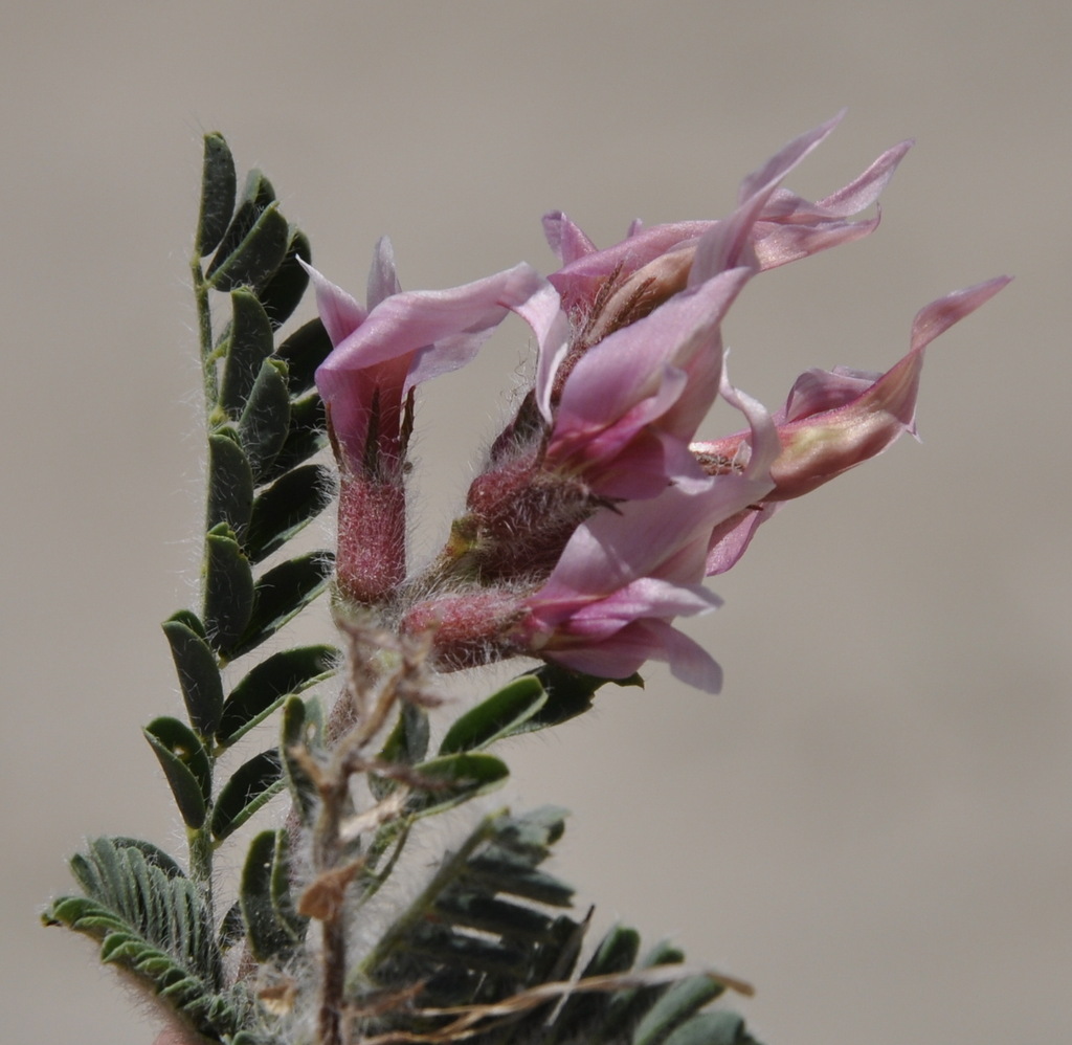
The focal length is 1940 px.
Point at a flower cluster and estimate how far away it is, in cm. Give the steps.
Position in the image: (601, 429)
Edge pixels: (339, 580), (1003, 280)
Size in the image = sqrt((1003 - 339)^2 + (580 - 280)^2) = 729 px
True size ≈ 3.2 cm
Distance = focal length * true size / size in the image = 1940 * 3.2 / 729 = 8.5 cm
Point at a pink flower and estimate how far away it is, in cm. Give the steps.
Position in the image: (626, 372)
Edge pixels: (469, 575), (832, 121)
Size in the image = sqrt((832 - 469)^2 + (575 - 121)^2) = 581 px
True size ≈ 2.5 cm
Distance = focal length * true size / size in the image = 1940 * 2.5 / 581 = 8.3 cm
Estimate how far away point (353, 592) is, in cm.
8.8
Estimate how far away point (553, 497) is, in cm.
8.4
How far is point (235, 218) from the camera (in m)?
0.102
